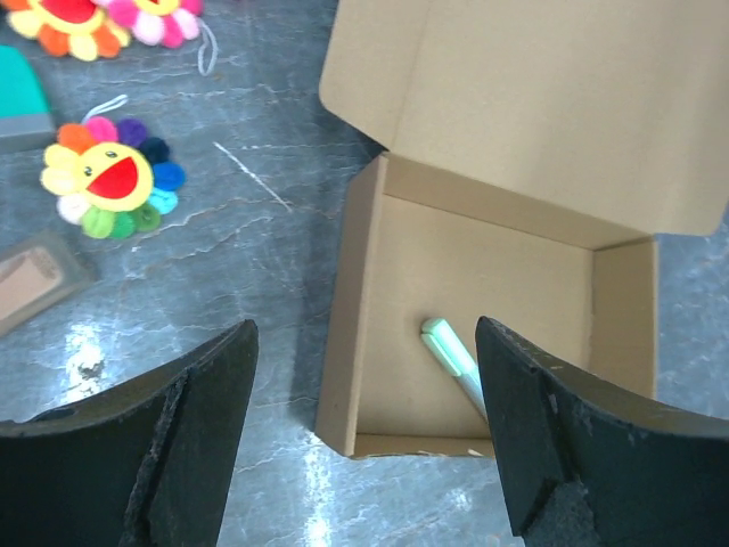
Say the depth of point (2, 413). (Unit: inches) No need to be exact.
About 9 inches.
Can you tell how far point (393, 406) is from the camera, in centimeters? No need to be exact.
About 33 centimeters.
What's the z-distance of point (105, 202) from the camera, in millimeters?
About 251 millimeters.
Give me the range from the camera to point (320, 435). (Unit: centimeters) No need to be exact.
About 29 centimeters.
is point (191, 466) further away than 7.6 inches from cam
Nope.
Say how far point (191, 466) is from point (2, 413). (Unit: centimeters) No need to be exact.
About 22 centimeters.
